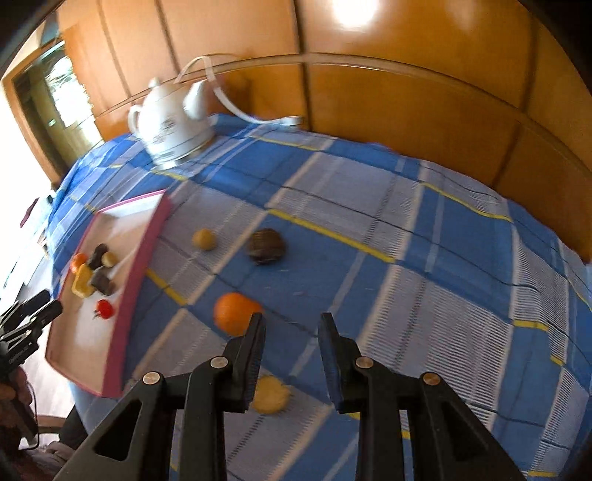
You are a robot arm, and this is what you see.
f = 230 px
1. Find the real distance, not the image one, between the spot at pixel 407,293 and the spot at pixel 152,316. [inches] A rough figure will do.
11
2. Which one's nearer, the spot at pixel 481,207 or the spot at pixel 258,68?
spot at pixel 481,207
3. Kindly provide the distance between the spot at pixel 258,68 and the spot at pixel 133,121. [inches] A rough figure will do.
12
